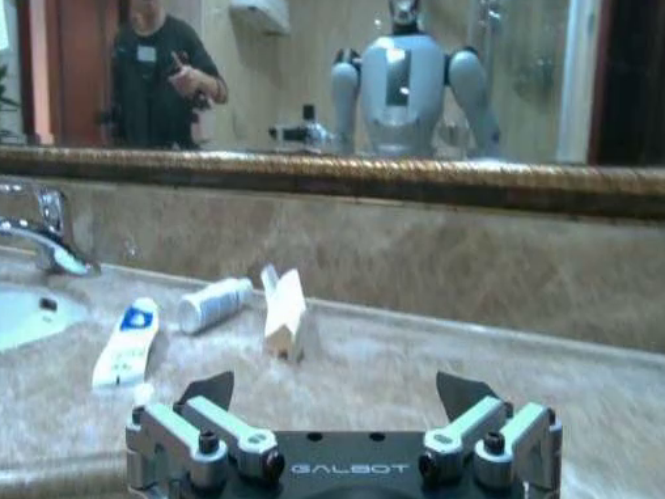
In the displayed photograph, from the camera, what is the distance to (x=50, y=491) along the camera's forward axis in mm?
301

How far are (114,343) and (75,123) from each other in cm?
243.3

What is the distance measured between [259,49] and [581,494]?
112.12 inches

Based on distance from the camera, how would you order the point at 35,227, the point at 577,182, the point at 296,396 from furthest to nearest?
the point at 35,227, the point at 577,182, the point at 296,396

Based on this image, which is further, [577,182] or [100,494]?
[577,182]

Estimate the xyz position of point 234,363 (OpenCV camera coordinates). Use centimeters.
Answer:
(-11.1, 9.7, 47.9)

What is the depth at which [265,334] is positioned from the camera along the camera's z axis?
1.680 feet

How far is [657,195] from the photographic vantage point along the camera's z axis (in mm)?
538

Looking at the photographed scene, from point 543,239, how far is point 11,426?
24.36 inches

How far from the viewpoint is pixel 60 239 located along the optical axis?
75.9cm

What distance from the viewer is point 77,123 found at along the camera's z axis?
242.0 cm

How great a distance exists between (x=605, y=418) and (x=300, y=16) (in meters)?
2.70

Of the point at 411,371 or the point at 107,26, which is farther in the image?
the point at 107,26

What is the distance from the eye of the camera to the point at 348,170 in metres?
0.66

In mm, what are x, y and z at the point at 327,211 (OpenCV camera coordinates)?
(-9, -45, 685)

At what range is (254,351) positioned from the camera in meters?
0.51

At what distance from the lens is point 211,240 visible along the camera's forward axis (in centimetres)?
75.8

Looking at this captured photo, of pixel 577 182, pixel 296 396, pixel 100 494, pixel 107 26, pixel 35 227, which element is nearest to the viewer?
pixel 100 494

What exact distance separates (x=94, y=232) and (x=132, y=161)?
0.16 meters

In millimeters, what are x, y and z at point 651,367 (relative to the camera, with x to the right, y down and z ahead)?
(385, 107, 530)

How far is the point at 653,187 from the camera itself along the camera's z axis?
0.54 meters

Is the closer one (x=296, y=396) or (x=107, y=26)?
(x=296, y=396)

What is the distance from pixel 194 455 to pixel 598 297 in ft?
1.96
